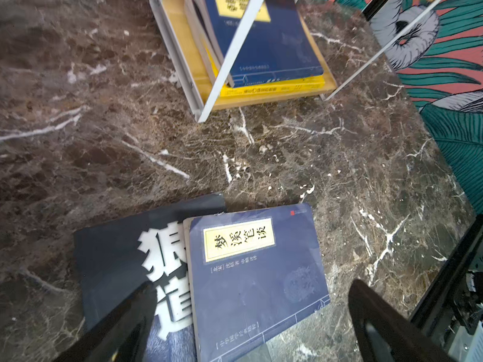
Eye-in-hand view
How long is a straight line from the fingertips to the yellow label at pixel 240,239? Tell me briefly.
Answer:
The distance separating the yellow label at pixel 240,239 from the fingertips is 14.0 cm.
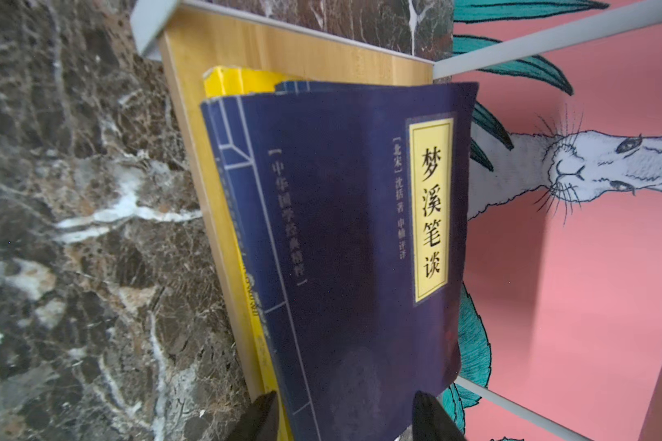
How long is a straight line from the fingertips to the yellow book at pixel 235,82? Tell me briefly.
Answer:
The distance separating the yellow book at pixel 235,82 from the fingertips is 11.7 cm.
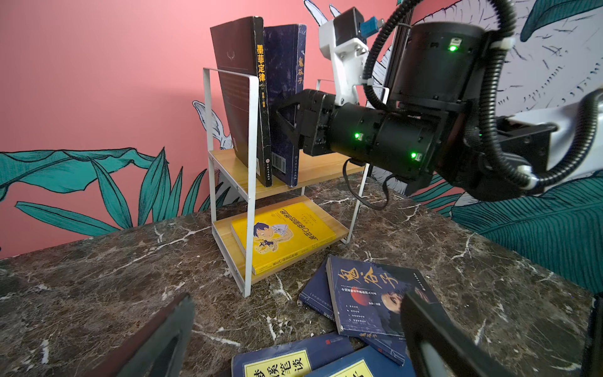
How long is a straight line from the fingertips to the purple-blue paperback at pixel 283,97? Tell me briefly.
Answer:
The distance separating the purple-blue paperback at pixel 283,97 from the fingertips is 25.7 cm.
